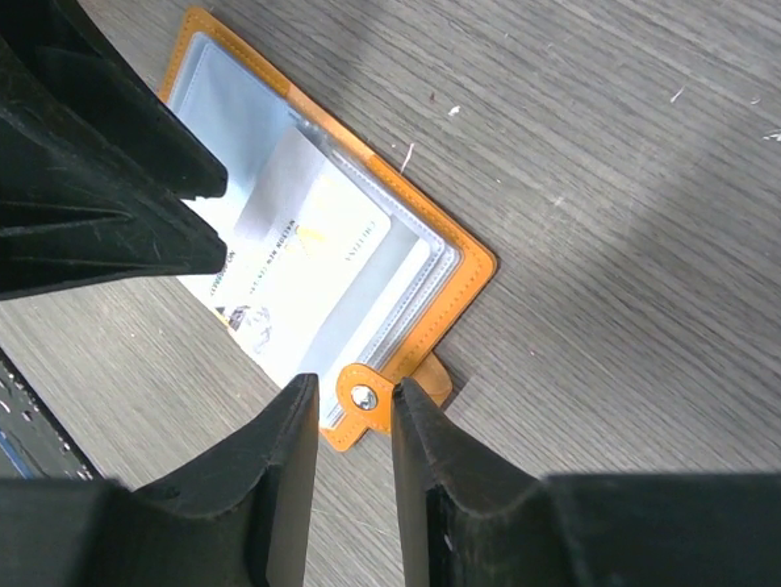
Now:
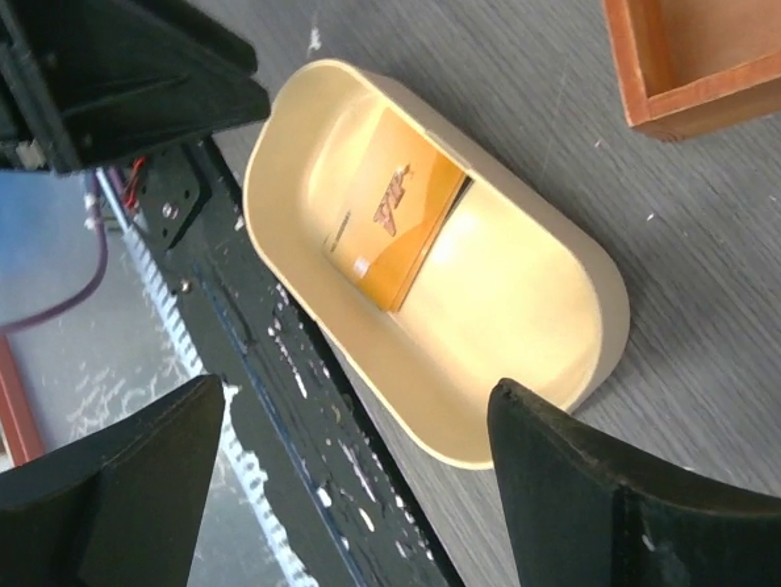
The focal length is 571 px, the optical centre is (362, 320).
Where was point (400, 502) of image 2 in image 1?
[12, 377]
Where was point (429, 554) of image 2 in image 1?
[36, 408]
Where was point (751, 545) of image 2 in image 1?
on the gripper
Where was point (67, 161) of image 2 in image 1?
moved
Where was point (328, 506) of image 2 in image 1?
out of view
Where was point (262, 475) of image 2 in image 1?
out of view
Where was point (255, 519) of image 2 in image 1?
out of view
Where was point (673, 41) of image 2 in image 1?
out of view
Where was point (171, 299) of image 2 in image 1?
out of view
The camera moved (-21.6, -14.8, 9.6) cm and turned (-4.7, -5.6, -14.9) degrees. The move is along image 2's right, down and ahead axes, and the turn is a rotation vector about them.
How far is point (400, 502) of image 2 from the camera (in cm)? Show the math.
In image 1: (12, 377)
Lens distortion: small
Corrected for the turn = (12, 377) rotated by (4.7, 5.6, 14.9) degrees = (87, 249)
Shift in x = 87 - 400 = -313 px
Pixels from centre = 87 - 362 = -275 px
Depth = (focal length · move right - pixels from centre · move ahead) / shift = (571 · (-21.6) - (-275) · 9.6) / (-313) = (-12333.6 - (-2640)) / (-313) = -9693.6 / (-313) = 31.0 cm
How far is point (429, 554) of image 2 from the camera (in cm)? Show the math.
In image 1: (36, 408)
Lens distortion: small
Corrected for the turn = (36, 408) rotated by (4.7, 5.6, 14.9) degrees = (102, 283)
Shift in x = 102 - 429 = -327 px
Pixels from centre = 102 - 362 = -260 px
Depth = (focal length · move right - pixels from centre · move ahead) / shift = (571 · (-21.6) - (-260) · 9.6) / (-327) = (-12333.6 - (-2496)) / (-327) = -9837.6 / (-327) = 30.1 cm
